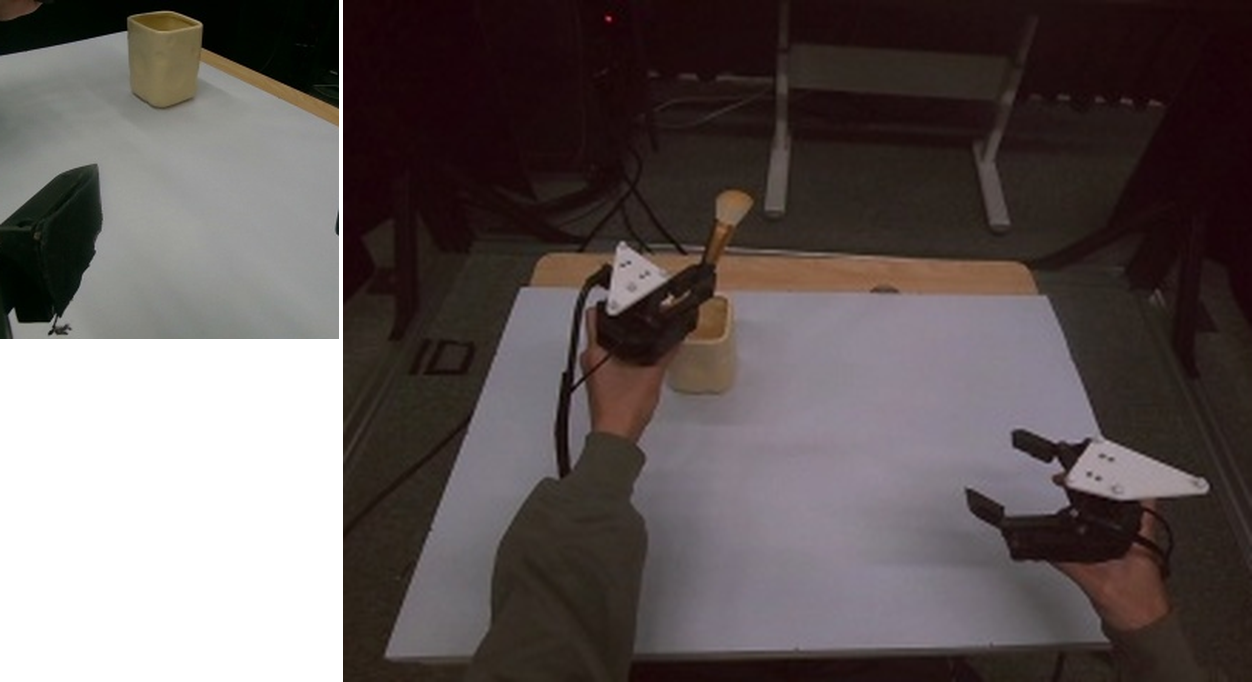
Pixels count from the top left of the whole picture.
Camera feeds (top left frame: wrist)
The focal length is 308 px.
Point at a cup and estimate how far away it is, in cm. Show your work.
Pixel: (164, 58)
Edges: (129, 59), (199, 59)
Size in pixels = 199 - 129 = 70 px
True size ≈ 9.8 cm
Distance = focal length × true size / size in pixels = 308 × 9.8 / 70 = 43.1 cm
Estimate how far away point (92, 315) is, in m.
0.223
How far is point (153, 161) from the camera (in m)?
0.357
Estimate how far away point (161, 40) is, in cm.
37.6
